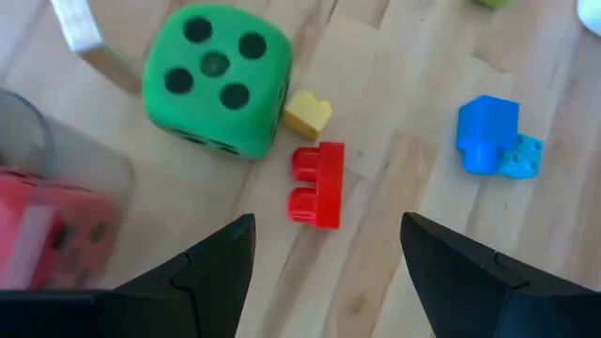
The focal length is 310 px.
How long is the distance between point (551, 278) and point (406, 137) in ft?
0.682

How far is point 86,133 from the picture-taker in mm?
241

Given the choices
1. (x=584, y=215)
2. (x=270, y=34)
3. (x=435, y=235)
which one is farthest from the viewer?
(x=584, y=215)

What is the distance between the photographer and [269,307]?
23.7 cm

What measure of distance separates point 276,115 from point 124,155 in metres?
0.137

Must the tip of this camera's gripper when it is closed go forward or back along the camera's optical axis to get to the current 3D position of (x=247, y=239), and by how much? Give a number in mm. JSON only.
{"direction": "back", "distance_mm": 18}

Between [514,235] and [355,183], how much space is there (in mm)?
144

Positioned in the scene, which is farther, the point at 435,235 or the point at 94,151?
the point at 94,151

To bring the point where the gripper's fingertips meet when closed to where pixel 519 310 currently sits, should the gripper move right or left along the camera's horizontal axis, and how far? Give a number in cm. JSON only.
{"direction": "right", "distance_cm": 3.0}

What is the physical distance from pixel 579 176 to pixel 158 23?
1.287 ft

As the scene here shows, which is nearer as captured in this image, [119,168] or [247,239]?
[247,239]

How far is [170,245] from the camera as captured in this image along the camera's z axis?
0.237m

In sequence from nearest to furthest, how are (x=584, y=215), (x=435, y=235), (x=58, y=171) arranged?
(x=435, y=235), (x=58, y=171), (x=584, y=215)

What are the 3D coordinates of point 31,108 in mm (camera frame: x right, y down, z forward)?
(-217, -51, 241)

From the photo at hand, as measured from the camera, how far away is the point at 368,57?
26.6 centimetres

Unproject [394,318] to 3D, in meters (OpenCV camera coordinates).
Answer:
(0.074, 0.118, 0.243)

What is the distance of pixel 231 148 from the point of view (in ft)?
0.645

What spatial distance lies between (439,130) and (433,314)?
210 mm

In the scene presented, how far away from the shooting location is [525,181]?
26.3cm

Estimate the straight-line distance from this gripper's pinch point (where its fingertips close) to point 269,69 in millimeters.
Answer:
107

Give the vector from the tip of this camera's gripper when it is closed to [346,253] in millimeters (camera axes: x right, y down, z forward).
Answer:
(25, 47, 136)

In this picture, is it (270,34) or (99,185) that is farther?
(99,185)

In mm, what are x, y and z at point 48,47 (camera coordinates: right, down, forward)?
(-209, -102, 247)

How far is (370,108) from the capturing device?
26.1 cm

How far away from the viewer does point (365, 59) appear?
0.266 metres

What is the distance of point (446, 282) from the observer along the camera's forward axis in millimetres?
78

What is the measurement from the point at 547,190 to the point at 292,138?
228 millimetres
